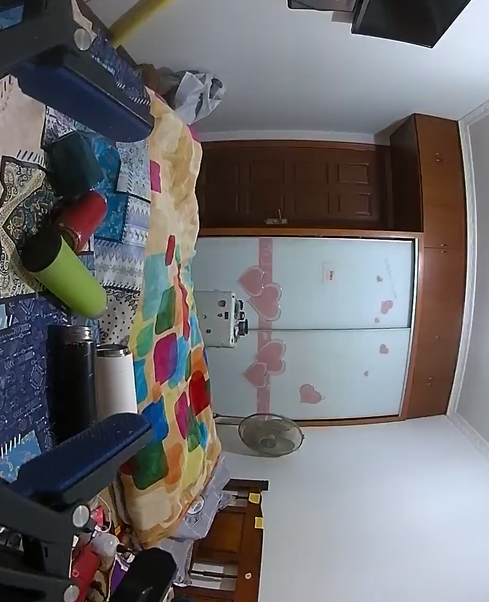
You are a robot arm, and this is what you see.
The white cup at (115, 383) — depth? 50.8 cm
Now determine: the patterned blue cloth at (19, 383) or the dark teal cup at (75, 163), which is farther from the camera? the dark teal cup
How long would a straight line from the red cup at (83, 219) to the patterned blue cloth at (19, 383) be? 24.8 cm
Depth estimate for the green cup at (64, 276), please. 37.8 cm
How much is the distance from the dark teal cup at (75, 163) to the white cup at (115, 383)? 35.5 cm
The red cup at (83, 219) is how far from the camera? 42.2 cm
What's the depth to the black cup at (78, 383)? 42.1 cm
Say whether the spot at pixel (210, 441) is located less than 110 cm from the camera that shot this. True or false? false
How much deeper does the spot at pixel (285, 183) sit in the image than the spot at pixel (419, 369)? 48.9 cm
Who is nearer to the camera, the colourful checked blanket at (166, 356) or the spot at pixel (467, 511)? the colourful checked blanket at (166, 356)
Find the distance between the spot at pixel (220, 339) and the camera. 207.4 cm
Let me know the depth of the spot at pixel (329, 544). 123.5 cm
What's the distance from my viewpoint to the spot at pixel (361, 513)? 143.7 cm
